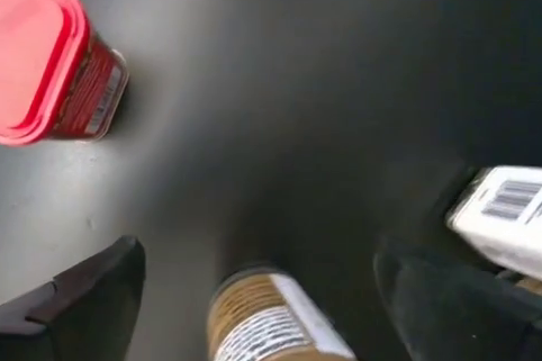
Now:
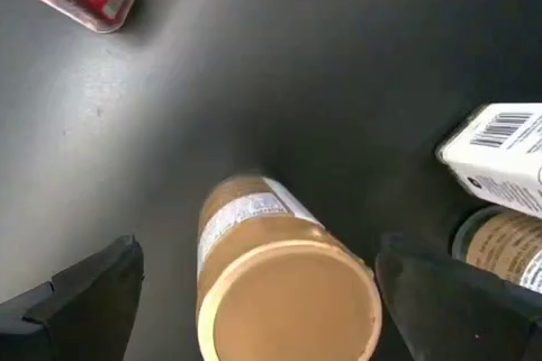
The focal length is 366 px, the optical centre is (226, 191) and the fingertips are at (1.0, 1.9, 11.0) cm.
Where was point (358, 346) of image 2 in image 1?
out of view
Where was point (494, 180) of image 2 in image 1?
[516, 254]
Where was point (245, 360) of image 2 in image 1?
out of view
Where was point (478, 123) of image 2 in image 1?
[486, 189]
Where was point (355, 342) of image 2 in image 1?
out of view
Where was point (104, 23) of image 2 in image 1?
[87, 137]
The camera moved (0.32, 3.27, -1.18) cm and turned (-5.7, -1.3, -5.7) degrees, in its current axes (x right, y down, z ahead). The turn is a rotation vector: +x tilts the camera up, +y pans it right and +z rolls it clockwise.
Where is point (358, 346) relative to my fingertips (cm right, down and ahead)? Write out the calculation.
In image 1: out of view, so can't triangulate
Depth ~ 10.0 cm
Right of the camera = (x - centre x) * depth / focal length = (358 - 226) * 10.0 / 366 = 3.6 cm
Down from the camera = (y - centre y) * depth / focal length = (346 - 191) * 10.0 / 366 = 4.2 cm
From the fingertips = (right, down, depth) - fingertips = (3.6, 4.2, 10.0) - (1.0, 1.9, 11.0) = (2.6, 2.3, -1.0) cm
Between the fingers? no
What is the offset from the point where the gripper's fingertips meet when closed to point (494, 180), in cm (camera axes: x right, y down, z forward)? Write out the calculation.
In image 1: (516, 254)
Lens distortion: small
With the camera's turn undone = (516, 254) rotated by (5.7, 1.3, 5.7) degrees = (519, 247)
Parallax in y = 247 - 180 = 67 px
Pixels from centre = 247 - 191 = 56 px
Depth = (focal length * move down - pixels from centre * move ahead) / parallax = (366 * 3.27 - 56 * (-1.18)) / 67 = (1196.82 - (-66.08)) / 67 = 1262.9 / 67 = 18.8 cm
Right of the camera ~ 14.0 cm
Down from the camera ~ -0.6 cm
From the fingertips = (right, down, depth) - fingertips = (14.0, -0.6, 18.8) - (1.0, 1.9, 11.0) = (13.0, -2.5, 7.8) cm
Between the fingers? no
